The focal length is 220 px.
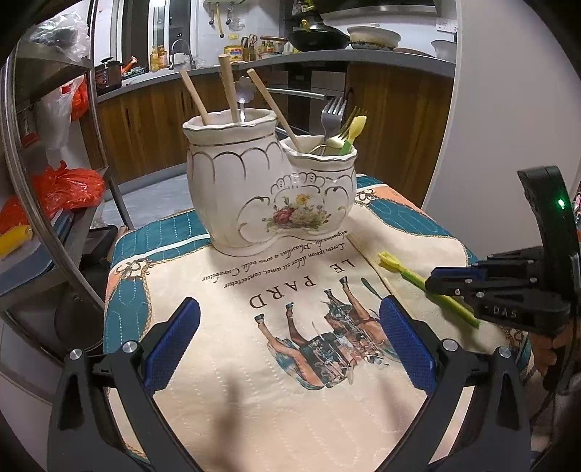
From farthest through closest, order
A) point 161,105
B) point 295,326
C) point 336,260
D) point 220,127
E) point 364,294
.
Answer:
point 161,105
point 336,260
point 364,294
point 295,326
point 220,127

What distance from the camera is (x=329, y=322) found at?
17.1 centimetres

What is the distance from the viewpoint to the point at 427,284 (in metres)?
0.183

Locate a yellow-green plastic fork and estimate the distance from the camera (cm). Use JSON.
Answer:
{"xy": [403, 271], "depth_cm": 20.8}

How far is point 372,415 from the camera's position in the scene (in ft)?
0.358

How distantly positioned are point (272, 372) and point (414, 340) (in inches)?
4.18

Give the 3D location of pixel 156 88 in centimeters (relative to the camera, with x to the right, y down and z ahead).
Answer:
(-85.9, -98.4, 102.8)

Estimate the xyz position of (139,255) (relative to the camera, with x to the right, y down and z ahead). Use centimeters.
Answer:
(-16.9, 2.0, 21.6)

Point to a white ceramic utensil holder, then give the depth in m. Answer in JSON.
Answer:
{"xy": [268, 189], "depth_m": 0.181}

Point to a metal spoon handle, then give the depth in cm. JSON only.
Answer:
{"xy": [242, 97], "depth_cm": 18.7}

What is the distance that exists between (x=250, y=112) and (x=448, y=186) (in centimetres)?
41.6

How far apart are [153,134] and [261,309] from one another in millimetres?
1577

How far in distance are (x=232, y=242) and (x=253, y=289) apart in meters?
0.049

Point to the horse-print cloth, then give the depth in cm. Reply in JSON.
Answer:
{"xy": [290, 381], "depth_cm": 13.4}

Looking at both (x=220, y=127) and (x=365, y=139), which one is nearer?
(x=220, y=127)

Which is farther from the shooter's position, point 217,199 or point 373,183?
point 373,183

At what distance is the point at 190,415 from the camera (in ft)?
0.347

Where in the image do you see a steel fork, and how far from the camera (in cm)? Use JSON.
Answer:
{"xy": [332, 112], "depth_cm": 22.9}

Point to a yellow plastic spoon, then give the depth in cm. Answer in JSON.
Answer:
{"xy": [354, 129], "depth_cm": 20.8}

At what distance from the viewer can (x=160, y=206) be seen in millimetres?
1219

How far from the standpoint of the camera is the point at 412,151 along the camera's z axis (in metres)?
0.520

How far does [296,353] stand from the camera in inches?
5.93

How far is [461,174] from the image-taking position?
0.335 metres
